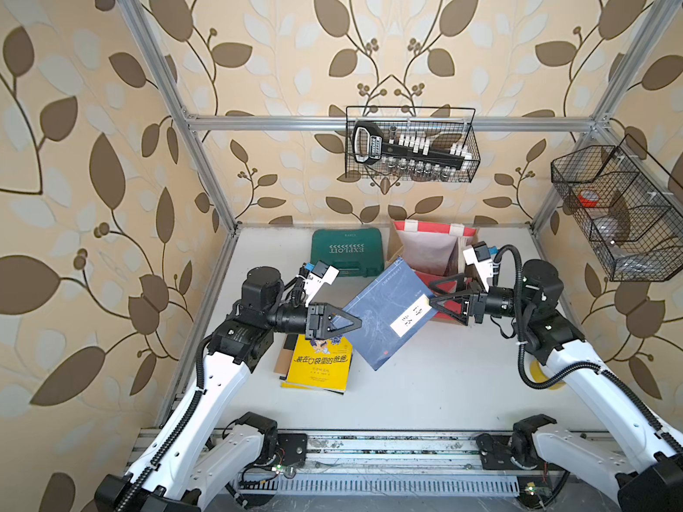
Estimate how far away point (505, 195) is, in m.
1.149
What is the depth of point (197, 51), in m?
0.809
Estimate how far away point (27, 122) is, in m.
0.522
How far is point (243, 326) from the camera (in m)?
0.530
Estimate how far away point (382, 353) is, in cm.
60.6
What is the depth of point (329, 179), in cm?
109.3
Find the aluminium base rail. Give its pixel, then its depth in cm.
(359, 462), 73.7 cm
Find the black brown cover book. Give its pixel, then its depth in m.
(282, 364), 0.791 m
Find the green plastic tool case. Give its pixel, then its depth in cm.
(358, 251), 107.8 cm
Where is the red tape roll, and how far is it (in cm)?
(587, 198), 81.8 cm
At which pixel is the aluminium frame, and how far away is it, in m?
(194, 123), 0.924 m
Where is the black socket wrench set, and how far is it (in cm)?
(409, 152), 84.5 cm
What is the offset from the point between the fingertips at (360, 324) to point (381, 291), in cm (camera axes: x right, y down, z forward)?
4.0, -6.2, 0.8
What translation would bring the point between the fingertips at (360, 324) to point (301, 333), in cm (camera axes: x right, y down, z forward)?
-10.7, 1.0, -2.6
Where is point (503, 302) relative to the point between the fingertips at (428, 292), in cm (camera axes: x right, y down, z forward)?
12.9, 1.4, -5.7
